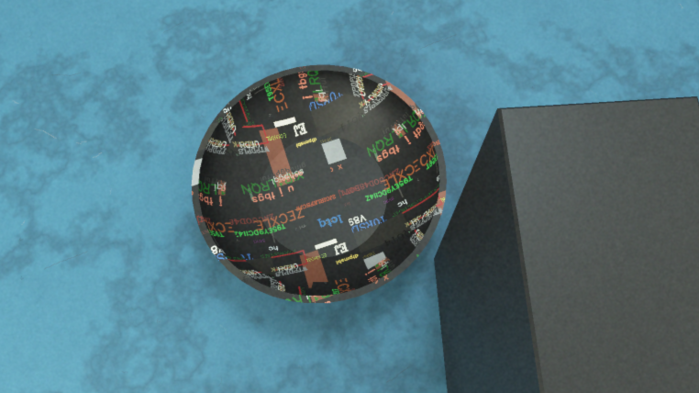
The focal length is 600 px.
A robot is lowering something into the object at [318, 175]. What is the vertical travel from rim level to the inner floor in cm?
About 2.8 centimetres
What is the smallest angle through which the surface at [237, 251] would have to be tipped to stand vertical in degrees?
About 39 deg
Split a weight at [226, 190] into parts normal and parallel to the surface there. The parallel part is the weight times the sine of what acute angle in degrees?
About 44 deg
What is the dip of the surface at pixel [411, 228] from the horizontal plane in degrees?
About 47 deg
